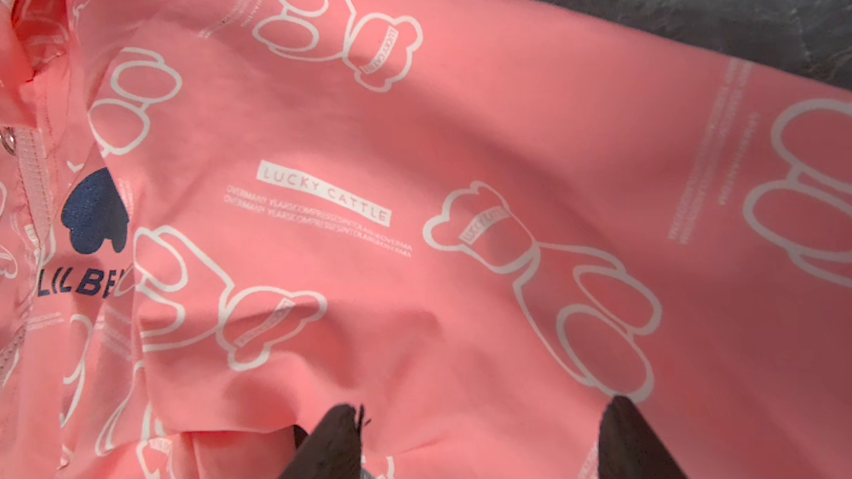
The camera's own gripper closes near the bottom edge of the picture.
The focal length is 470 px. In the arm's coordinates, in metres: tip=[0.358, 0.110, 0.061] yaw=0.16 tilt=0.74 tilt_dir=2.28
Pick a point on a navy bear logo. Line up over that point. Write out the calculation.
Navy bear logo: pixel (93, 211)
Spot straight below the gripper: (532, 397)
Offset right in the picture: about -0.198 m
Offset up in the picture: about 0.050 m
Picture right, in the arm's axes = (cos(yaw), sin(yaw)) = (cos(0.16), sin(0.16)) = (0.987, 0.159)
Picture up, in the arm's axes = (-sin(yaw), cos(yaw)) = (-0.159, 0.987)
Move = offset right * picture right + offset up * picture up = -0.198 * (0.987, 0.159) + 0.050 * (-0.159, 0.987) = (-0.203, 0.018) m
New position = tip + move = (0.358, 0.110) + (-0.203, 0.018) = (0.155, 0.128) m
Length of the move = sqrt((-0.203)^2 + 0.018^2) = 0.204 m
Already lined up (within 0.02 m)? 0.204 >= 0.02, so no
